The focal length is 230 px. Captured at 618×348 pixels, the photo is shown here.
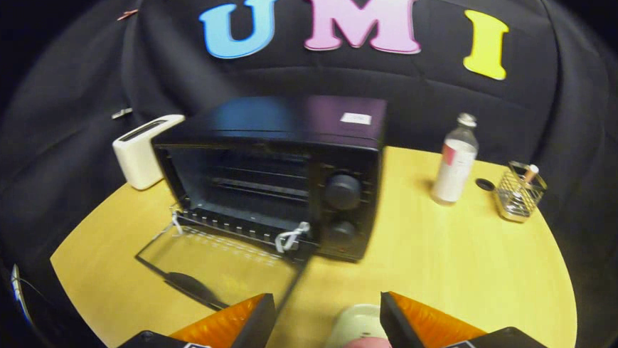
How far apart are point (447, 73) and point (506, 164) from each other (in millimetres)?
471

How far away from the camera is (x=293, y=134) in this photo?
0.24 metres

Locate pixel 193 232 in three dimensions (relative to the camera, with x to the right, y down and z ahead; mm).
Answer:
(-216, 116, 383)

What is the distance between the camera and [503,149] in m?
0.65

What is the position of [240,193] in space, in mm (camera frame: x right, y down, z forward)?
(-129, 38, 419)

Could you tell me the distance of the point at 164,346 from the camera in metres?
0.05

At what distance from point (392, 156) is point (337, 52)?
0.42m

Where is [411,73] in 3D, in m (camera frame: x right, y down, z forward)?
(0.310, -0.378, 0.626)

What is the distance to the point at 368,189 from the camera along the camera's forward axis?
0.23 metres

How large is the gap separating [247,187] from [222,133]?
171 millimetres

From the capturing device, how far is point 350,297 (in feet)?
0.81

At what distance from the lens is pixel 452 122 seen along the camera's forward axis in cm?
66.9

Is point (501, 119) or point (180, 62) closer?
point (501, 119)

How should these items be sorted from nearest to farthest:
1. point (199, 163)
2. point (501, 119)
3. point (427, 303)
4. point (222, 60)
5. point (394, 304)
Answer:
point (394, 304) → point (427, 303) → point (199, 163) → point (501, 119) → point (222, 60)

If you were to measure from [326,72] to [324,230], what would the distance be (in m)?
0.62

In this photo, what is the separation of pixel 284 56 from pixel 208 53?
321mm

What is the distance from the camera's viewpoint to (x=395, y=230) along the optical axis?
358mm

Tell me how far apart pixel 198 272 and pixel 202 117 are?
28.4 centimetres

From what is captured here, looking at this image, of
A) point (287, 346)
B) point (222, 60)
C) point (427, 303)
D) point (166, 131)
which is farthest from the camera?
point (222, 60)

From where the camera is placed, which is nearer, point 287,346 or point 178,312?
point 287,346

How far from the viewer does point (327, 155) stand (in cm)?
22.6

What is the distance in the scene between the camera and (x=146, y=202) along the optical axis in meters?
0.49
